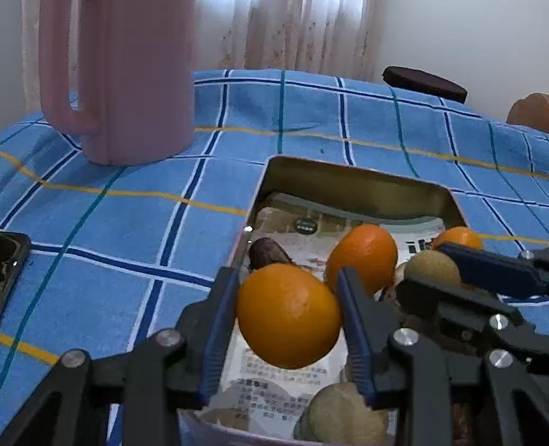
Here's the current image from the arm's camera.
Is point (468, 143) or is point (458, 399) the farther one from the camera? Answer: Point (468, 143) lies farther out.
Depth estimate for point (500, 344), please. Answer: Estimated at 8 centimetres.
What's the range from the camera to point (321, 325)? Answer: Around 10 centimetres.
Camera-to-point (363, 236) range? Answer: Estimated at 18 centimetres.
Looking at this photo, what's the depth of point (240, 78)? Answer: I'd say 40 centimetres.
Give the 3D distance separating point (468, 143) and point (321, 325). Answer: About 40 centimetres.
